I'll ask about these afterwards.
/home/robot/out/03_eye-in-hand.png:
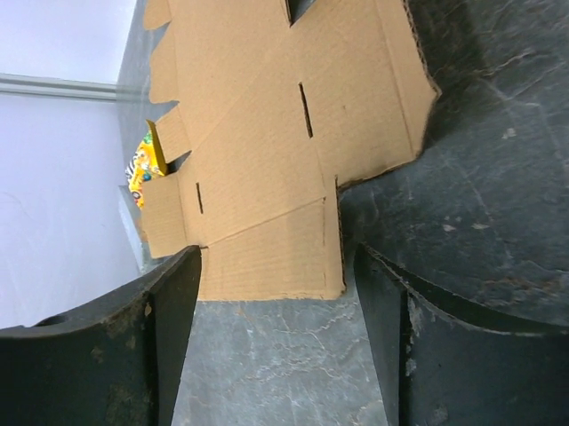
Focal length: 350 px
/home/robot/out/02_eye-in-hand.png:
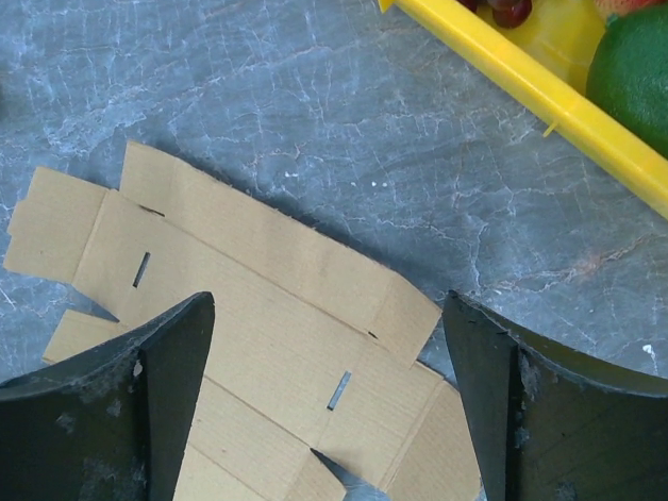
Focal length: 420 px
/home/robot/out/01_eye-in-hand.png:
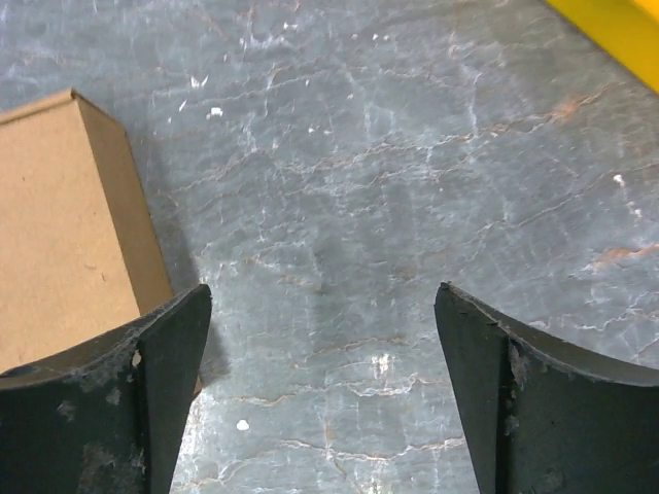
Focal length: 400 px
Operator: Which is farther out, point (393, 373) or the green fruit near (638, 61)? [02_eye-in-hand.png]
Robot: That would be point (393, 373).
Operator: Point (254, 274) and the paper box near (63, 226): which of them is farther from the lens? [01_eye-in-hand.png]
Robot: Point (254, 274).
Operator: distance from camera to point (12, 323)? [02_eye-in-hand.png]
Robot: About 36cm from the camera.
